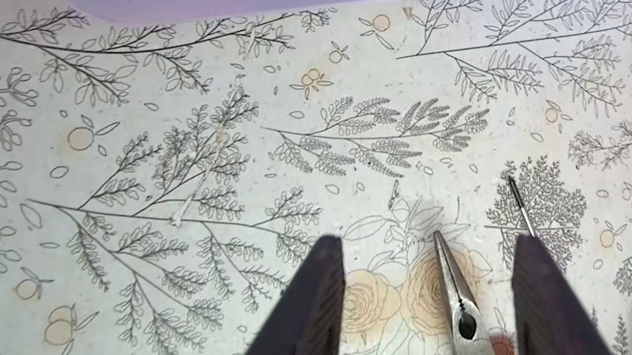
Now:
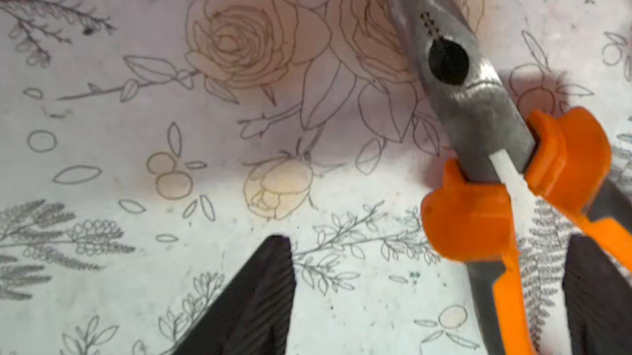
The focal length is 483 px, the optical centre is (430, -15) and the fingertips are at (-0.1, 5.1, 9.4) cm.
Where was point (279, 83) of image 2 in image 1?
[370, 330]
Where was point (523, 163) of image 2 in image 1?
out of view
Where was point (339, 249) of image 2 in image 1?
out of view
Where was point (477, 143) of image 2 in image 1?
out of view
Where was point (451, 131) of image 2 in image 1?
out of view
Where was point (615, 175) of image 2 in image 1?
out of view
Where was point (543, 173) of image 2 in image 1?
out of view
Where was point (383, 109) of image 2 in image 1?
[420, 350]
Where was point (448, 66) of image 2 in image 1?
[465, 328]
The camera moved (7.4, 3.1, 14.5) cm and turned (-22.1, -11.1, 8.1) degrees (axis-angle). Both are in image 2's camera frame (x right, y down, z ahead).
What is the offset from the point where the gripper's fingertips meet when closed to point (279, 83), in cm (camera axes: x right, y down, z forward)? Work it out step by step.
Same point in image 1: (370, 330)
Lens distortion: small
With the camera's turn undone = (370, 330) rotated by (22.1, 11.1, -8.1) degrees = (496, 99)
Disparity in x = 496 - 279 = 217 px
Pixels from centre = 496 - 430 = 66 px
Depth = (focal length * move right - pixels from centre * move ahead) / disparity = (483 * 7.4 - 66 * 14.5) / 217 = (3574.2 - 957) / 217 = 2617.2 / 217 = 12.1 cm
Right of the camera = (x - centre x) * depth / focal length = (279 - 430) * 12.1 / 483 = -3.8 cm
Down from the camera = (y - centre y) * depth / focal length = (83 - (-15)) * 12.1 / 483 = 2.5 cm
Offset = (right, down, depth) - fingertips = (-3.8, 2.5, 12.1) - (-0.1, 5.1, 9.4) = (-3.7, -2.6, 2.7) cm
Between the fingers? no
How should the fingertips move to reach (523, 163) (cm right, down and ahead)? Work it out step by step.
Same point in image 1: out of view, so can't triangulate
Depth ~ 11.7 cm
Right of the camera ~ 2.3 cm
Down from the camera ~ 4.0 cm
Offset = (right, down, depth) - fingertips = (2.3, 4.0, 11.7) - (-0.1, 5.1, 9.4) = (2.4, -1.1, 2.3) cm
Between the fingers? no
